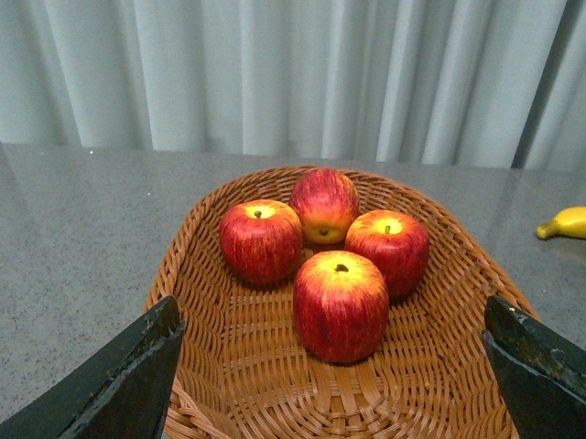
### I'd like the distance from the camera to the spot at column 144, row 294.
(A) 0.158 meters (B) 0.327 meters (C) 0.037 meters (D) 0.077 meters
(B)

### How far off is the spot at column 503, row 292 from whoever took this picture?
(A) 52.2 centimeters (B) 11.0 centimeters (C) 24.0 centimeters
(C)

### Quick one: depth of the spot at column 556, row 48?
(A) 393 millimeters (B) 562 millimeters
(B)

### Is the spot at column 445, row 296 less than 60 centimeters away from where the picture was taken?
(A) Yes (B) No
(A)

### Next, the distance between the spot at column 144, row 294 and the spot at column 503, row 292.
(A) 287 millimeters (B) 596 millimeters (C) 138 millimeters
(A)

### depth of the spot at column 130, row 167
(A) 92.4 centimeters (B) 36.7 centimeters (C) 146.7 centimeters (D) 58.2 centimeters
(D)

